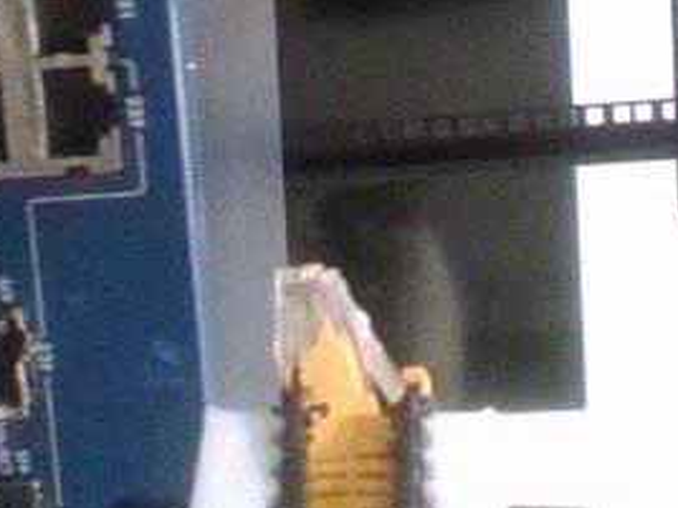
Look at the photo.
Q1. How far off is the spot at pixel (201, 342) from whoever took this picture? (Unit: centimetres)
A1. around 21.4 centimetres

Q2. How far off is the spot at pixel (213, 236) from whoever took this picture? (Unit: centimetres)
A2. around 22.6 centimetres

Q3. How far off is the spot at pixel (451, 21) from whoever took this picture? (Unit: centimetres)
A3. around 103.2 centimetres

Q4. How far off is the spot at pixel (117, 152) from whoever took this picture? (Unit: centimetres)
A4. around 20.7 centimetres

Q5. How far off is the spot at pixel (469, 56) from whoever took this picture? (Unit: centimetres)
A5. around 103.8 centimetres

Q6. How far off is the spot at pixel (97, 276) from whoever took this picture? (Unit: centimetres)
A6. around 21.1 centimetres

